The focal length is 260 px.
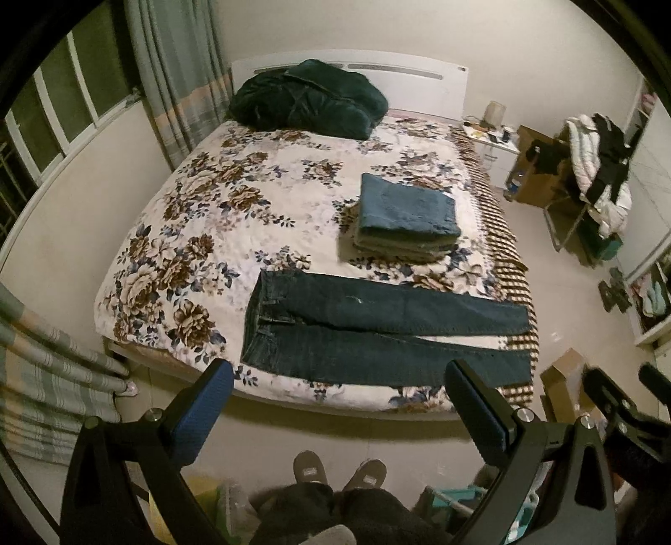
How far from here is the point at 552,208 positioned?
163.3 centimetres

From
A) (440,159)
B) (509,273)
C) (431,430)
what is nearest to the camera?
(509,273)

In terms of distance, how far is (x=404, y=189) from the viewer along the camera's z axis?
0.751 meters

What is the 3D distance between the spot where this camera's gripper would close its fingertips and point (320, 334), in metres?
0.588

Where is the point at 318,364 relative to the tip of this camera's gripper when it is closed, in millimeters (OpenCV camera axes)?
(-50, 186, 543)

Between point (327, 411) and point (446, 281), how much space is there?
21.63 inches

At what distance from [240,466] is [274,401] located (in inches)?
21.28

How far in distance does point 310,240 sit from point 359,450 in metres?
0.859

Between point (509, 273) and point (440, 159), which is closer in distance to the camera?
point (509, 273)

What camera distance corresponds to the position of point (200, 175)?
108.2cm

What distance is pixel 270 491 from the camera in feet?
2.609

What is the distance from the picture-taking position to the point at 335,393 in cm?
64.3

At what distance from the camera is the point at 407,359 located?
66.6 centimetres

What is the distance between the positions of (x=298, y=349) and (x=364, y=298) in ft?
0.779

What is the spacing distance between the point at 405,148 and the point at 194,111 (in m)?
1.423

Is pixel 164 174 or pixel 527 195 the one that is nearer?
pixel 164 174

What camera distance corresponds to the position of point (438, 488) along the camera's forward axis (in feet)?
2.571

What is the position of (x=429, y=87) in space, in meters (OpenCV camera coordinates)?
(0.673, -1.421, 1.371)

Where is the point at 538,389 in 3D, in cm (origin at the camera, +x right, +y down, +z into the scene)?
(108.7, 57.3, 97.7)

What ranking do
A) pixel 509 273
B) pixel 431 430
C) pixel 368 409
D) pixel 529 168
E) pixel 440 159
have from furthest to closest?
1. pixel 529 168
2. pixel 440 159
3. pixel 431 430
4. pixel 509 273
5. pixel 368 409

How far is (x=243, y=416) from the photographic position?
3.146 feet

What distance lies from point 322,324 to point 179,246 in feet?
2.133

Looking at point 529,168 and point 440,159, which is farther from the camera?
point 529,168

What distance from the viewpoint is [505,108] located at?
4.376ft

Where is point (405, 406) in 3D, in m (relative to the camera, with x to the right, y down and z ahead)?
(0.187, 0.337, 0.623)

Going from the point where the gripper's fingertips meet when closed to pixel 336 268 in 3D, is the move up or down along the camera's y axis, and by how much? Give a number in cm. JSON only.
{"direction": "up", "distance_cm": 7.9}

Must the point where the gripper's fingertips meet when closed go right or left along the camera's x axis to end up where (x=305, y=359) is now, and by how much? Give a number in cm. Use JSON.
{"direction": "left", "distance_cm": 8.8}
